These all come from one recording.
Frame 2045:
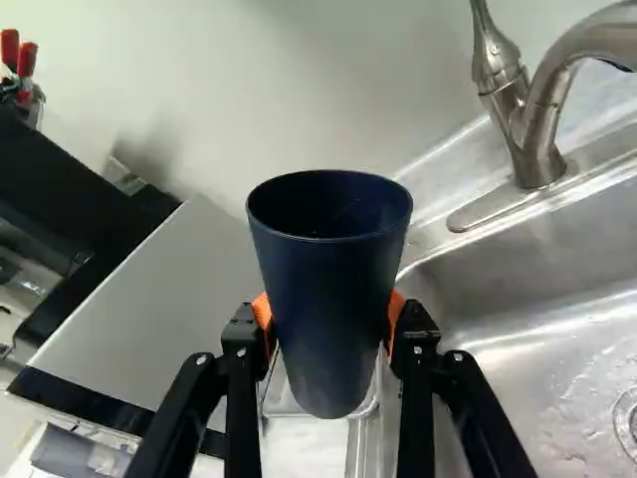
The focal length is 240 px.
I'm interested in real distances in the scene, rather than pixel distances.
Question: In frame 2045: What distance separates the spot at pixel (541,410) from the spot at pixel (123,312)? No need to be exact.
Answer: 58 cm

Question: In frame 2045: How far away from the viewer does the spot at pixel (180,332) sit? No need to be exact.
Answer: 35 cm

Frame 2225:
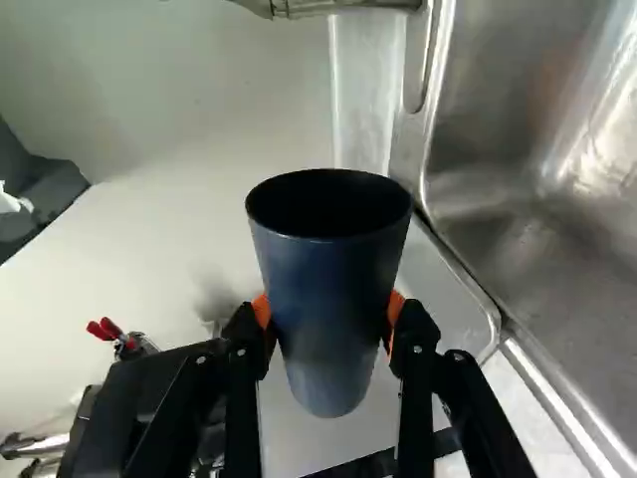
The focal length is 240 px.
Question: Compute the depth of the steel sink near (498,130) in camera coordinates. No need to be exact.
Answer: 32 cm

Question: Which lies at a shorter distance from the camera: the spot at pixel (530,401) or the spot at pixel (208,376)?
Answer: the spot at pixel (208,376)

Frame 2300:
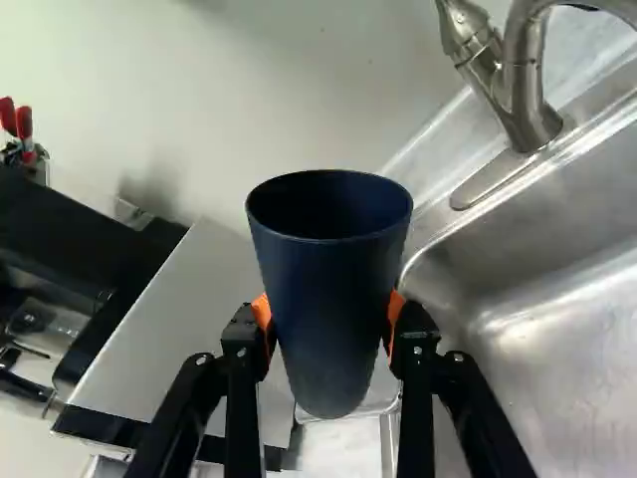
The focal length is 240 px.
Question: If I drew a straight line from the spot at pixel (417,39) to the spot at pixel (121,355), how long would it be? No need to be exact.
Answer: 58 cm

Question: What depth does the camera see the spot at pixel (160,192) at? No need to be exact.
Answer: 55 cm

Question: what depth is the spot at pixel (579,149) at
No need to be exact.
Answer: 27 cm

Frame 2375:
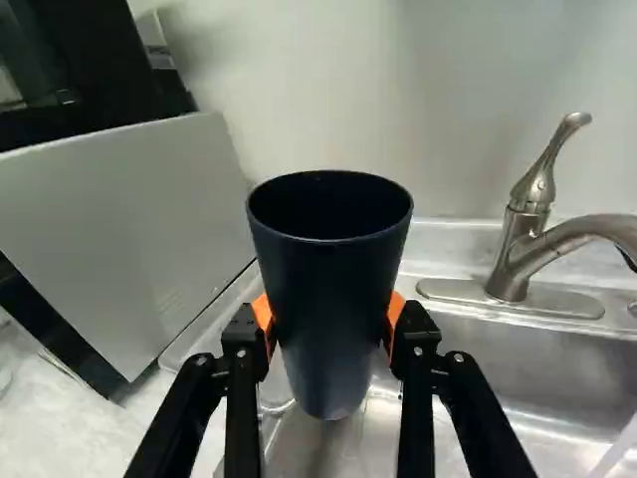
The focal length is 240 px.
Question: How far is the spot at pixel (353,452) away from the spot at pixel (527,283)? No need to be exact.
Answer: 38 cm

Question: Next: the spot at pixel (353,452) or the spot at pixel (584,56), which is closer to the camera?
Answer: the spot at pixel (584,56)

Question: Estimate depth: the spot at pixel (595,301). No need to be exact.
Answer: 35 cm

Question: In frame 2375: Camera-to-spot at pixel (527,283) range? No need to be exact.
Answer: 34 cm

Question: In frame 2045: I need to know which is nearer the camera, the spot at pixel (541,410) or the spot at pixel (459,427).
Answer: the spot at pixel (459,427)

